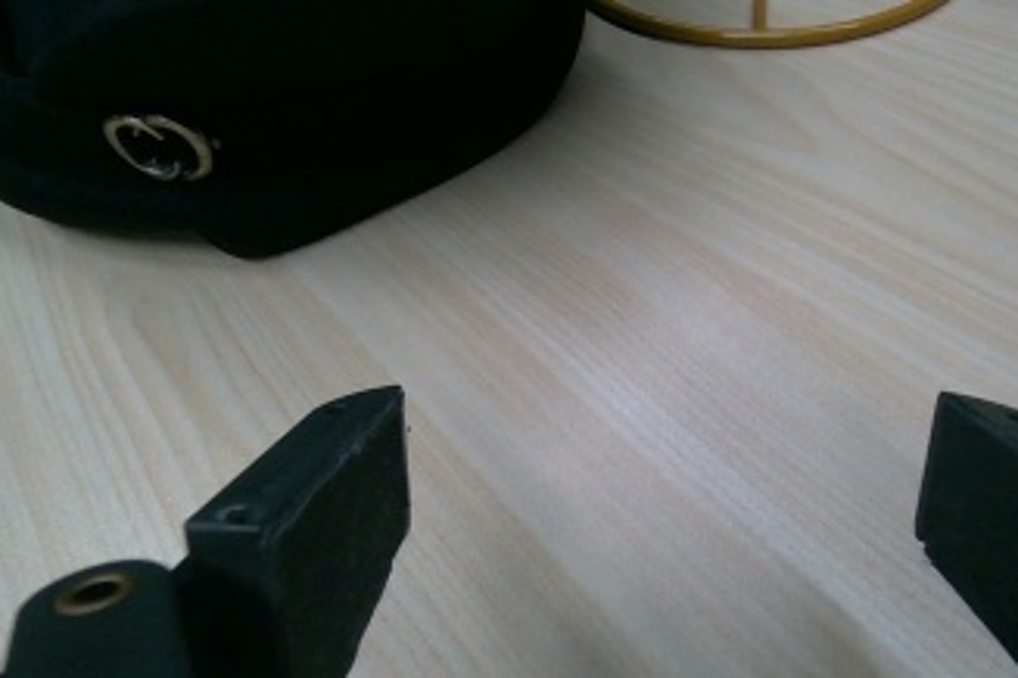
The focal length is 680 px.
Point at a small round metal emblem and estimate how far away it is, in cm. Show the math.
Pixel: (182, 163)
Edges: (113, 147), (213, 147)
Apparent size = 213 - 113 = 100 px
Physical size ≈ 2.4 cm
Distance from the camera = focal length × physical size / apparent size = 680 × 2.4 / 100 = 16.3 cm
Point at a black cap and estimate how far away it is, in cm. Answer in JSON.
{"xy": [238, 119], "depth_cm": 16.5}
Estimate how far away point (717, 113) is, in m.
0.21
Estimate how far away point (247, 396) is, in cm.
16.0
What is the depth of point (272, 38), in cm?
15.1
